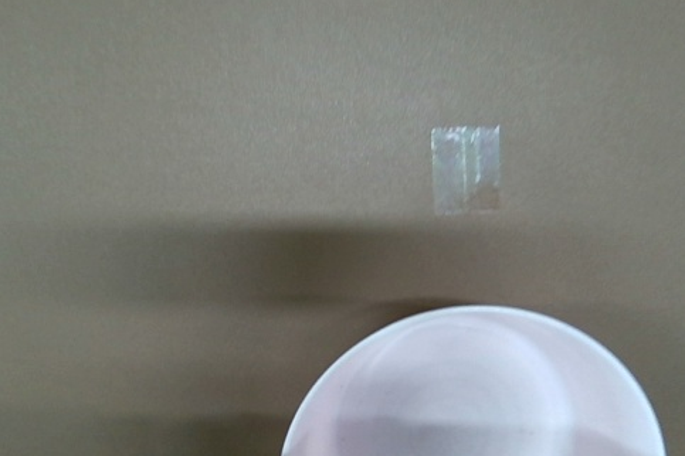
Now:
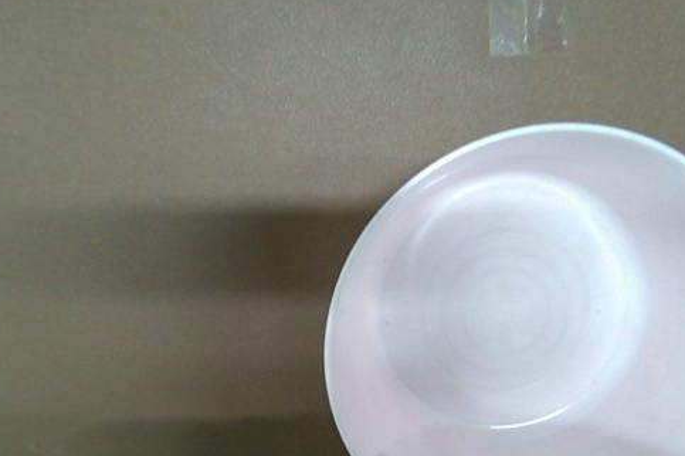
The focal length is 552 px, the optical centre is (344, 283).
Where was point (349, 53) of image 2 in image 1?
[317, 207]
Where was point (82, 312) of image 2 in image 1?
[76, 414]
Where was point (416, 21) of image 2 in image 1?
[375, 184]
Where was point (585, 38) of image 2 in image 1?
[521, 203]
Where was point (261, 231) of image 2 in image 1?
[236, 353]
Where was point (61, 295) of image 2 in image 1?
[58, 399]
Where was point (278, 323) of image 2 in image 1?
[248, 432]
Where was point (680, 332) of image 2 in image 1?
out of view
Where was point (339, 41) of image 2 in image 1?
[308, 198]
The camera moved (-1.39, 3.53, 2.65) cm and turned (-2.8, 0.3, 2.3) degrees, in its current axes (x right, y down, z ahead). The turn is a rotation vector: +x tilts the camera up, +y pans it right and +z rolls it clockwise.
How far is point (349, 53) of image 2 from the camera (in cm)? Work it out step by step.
In image 1: (317, 207)
Lens distortion: small
Without the rotation = (317, 207) rotated by (2.8, -0.3, -2.3) degrees = (310, 181)
Parallax in y = 181 - 53 = 128 px
Pixels from centre = 181 - 283 = -102 px
Depth = (focal length * move down - pixels from centre * move ahead) / parallax = (552 * 3.53 - (-102) * 2.65) / 128 = (1948.56 - (-270.3)) / 128 = 2218.86 / 128 = 17.3 cm
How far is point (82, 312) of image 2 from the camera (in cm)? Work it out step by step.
In image 1: (76, 414)
Lens distortion: small
Without the rotation = (76, 414) rotated by (2.8, -0.3, -2.3) degrees = (80, 397)
Parallax in y = 397 - 312 = 85 px
Pixels from centre = 397 - 283 = 114 px
Depth = (focal length * move down - pixels from centre * move ahead) / parallax = (552 * 3.53 - 114 * 2.65) / 85 = (1948.56 - 302.1) / 85 = 1646.46 / 85 = 19.4 cm
